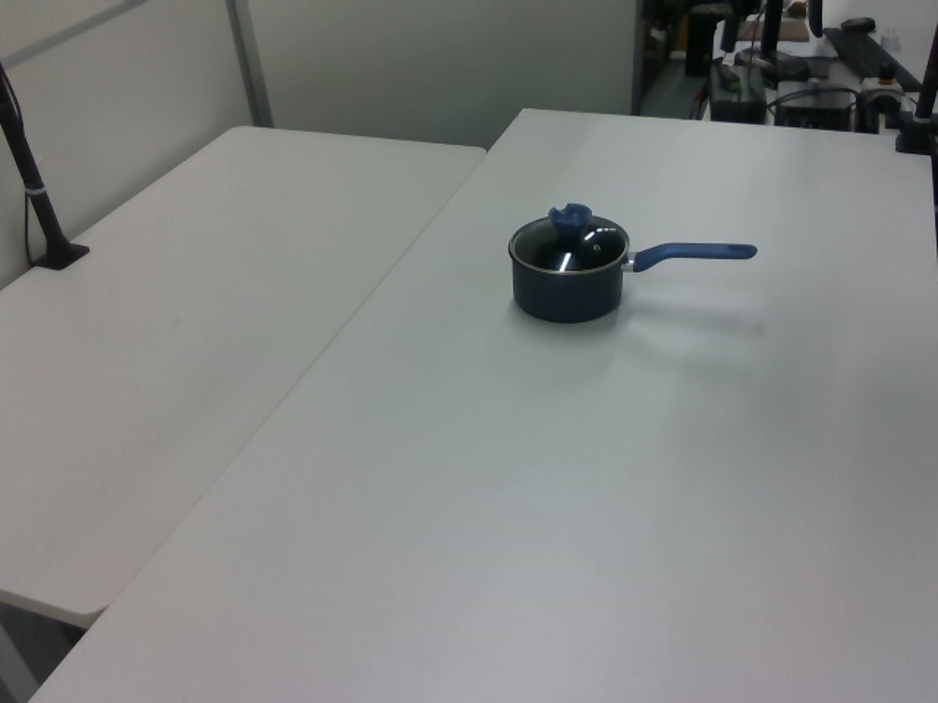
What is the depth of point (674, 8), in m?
1.046
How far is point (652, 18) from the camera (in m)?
1.037
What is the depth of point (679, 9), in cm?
104.0
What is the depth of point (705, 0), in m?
1.050
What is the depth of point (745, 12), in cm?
108.3
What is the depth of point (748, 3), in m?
1.091
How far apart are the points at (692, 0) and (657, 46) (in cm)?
6.3
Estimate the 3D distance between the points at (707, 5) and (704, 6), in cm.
0.4
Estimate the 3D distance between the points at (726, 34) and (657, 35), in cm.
9.8
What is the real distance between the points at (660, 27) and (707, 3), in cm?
6.2
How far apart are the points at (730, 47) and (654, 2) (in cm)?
13.2
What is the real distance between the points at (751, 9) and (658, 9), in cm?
13.0
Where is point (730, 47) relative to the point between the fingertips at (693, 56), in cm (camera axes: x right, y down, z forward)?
4.5, -1.1, -0.1
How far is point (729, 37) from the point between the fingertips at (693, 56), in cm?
4.8
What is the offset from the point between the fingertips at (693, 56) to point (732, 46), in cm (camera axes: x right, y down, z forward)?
4.7, -1.2, -0.1
